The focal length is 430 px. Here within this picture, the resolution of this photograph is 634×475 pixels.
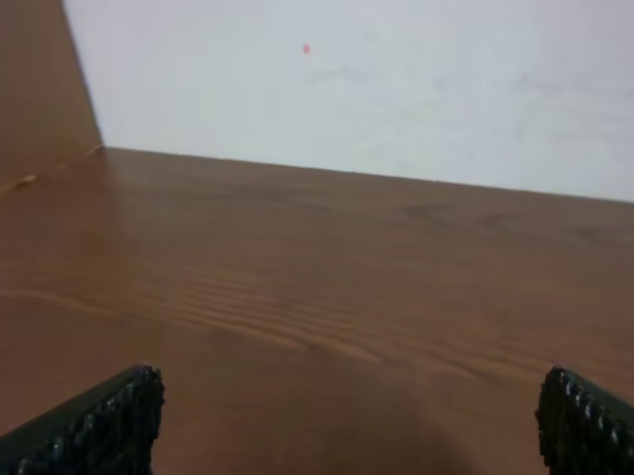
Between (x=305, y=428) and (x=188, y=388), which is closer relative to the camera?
(x=305, y=428)

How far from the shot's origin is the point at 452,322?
35.4cm

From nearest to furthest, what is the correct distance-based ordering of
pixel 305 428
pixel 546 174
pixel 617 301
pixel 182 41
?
pixel 305 428, pixel 617 301, pixel 546 174, pixel 182 41

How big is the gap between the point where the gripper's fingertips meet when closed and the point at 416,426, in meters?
0.207

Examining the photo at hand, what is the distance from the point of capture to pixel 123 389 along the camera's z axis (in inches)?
3.29

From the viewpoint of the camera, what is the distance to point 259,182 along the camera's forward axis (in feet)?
1.996

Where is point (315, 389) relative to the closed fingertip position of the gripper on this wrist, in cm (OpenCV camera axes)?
(-0.8, 7.3, 20.6)

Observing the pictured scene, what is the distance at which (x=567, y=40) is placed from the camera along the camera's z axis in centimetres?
47.5

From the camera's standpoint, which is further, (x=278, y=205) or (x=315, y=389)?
(x=278, y=205)

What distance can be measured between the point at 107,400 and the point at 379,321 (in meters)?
0.297

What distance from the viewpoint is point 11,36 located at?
0.569m

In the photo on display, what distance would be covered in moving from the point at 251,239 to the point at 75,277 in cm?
16.9

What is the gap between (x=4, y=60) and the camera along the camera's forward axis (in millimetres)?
564

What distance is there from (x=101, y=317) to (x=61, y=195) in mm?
283

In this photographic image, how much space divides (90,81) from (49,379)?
20.57 inches

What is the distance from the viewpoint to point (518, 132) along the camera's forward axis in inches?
21.26

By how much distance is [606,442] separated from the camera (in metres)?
0.068

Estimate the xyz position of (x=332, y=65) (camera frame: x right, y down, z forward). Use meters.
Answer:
(0.021, -0.228, 0.567)

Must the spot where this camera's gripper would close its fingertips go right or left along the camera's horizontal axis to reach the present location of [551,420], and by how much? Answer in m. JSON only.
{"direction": "right", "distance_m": 0.043}

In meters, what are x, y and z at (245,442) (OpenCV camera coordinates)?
(-0.044, 0.127, 0.269)

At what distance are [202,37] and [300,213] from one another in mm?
288

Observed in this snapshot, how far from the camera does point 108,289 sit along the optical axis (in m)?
0.407

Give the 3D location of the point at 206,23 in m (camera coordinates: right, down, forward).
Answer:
(-0.147, -0.289, 0.589)

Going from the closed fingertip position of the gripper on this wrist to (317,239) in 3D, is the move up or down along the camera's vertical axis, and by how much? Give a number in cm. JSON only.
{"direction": "up", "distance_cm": 3.2}

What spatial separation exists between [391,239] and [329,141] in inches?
8.47

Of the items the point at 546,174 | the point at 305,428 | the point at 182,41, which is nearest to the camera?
the point at 305,428

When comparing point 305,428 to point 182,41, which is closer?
point 305,428
